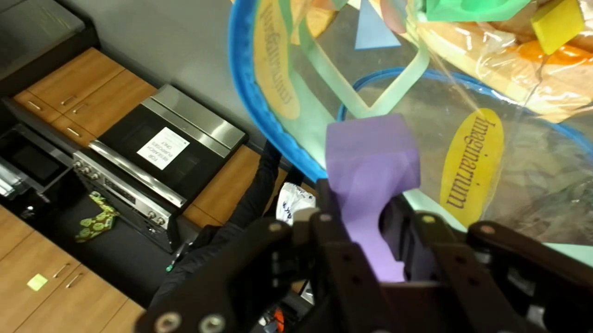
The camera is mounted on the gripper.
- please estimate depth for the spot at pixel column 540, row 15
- The estimated depth of the spot at pixel column 540, row 15 from the camera is 0.3m.
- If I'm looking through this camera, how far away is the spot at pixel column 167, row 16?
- The spot at pixel column 167, row 16 lies at roughly 2.2m from the camera.
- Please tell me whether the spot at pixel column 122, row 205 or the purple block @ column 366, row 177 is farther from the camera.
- Between the purple block @ column 366, row 177 and the spot at pixel column 122, row 205, the one that lies farther from the camera is the spot at pixel column 122, row 205.
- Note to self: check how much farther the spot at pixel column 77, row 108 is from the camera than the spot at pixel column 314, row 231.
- From the camera, the spot at pixel column 77, row 108 is more distant than the spot at pixel column 314, row 231 by 2.3m.
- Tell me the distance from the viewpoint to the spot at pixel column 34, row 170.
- Looking through the camera, the spot at pixel column 34, row 170 is about 2.3m away.
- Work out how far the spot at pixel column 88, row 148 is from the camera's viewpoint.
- From the lens, the spot at pixel column 88, row 148 is about 2.2m away.
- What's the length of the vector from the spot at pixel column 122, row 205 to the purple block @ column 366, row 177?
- Between the spot at pixel column 122, row 205 and the purple block @ column 366, row 177, the distance is 2.5m.
